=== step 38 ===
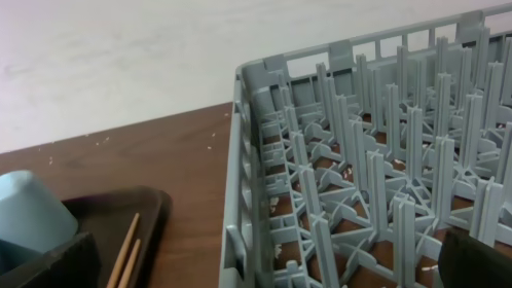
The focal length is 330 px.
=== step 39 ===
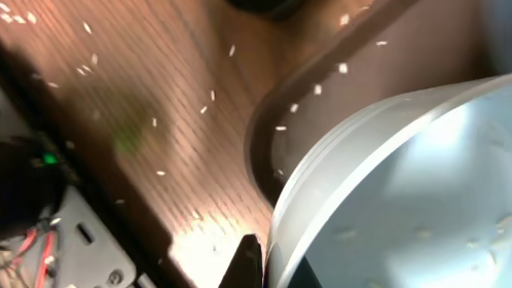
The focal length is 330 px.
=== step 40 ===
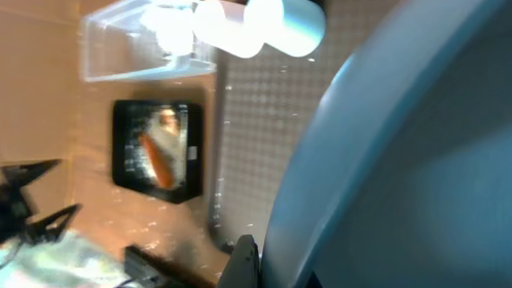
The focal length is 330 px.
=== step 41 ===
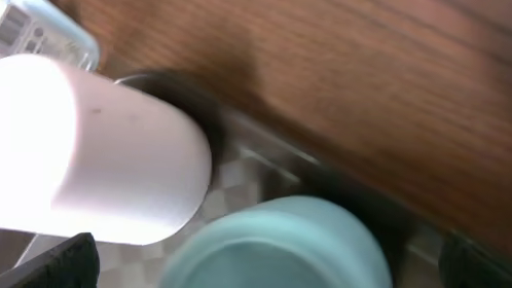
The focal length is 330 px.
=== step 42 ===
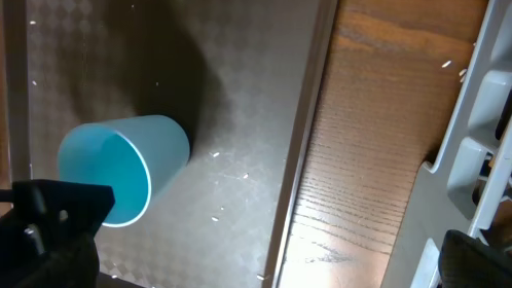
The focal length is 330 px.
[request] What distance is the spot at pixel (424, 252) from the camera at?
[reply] The spot at pixel (424, 252) sits about 22.1 centimeters away.
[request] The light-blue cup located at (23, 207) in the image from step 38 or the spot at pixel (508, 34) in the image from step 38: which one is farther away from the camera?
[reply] Farther: the spot at pixel (508, 34) in the image from step 38
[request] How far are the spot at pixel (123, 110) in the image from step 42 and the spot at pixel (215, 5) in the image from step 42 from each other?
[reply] Just about 13.1 centimeters.
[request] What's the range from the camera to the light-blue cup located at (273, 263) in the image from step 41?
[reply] Somewhere near 7.8 centimeters.
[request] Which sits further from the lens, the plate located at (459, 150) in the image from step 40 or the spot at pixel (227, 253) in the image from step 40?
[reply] That's the spot at pixel (227, 253) in the image from step 40.
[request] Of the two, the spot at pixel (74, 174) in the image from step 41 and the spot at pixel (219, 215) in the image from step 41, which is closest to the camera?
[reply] Looks like the spot at pixel (74, 174) in the image from step 41.
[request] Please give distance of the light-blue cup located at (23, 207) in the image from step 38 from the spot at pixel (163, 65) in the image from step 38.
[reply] My estimate is 31.6 centimeters.
